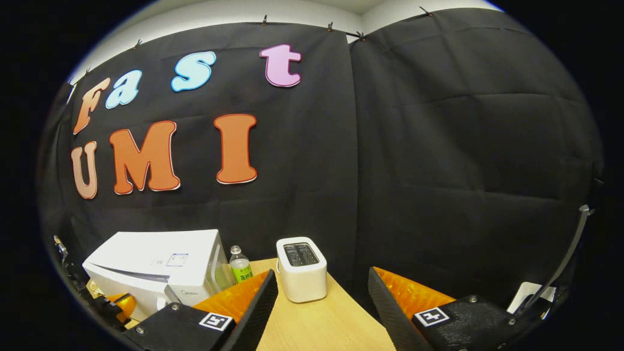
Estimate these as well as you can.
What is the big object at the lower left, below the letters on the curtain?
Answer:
It is a white, box-shaped appliance.
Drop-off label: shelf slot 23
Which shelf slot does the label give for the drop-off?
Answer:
Slot 23
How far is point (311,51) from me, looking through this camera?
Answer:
83.4 centimetres
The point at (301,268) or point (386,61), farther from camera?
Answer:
point (386,61)
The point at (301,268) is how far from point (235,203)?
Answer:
45.7 centimetres
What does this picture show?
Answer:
A fisheye view of a wooden table with a few items on it, in front of black curtains with colorful letters, with gripper fingers at the bottom edge.
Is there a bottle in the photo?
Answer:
Yes, there is.
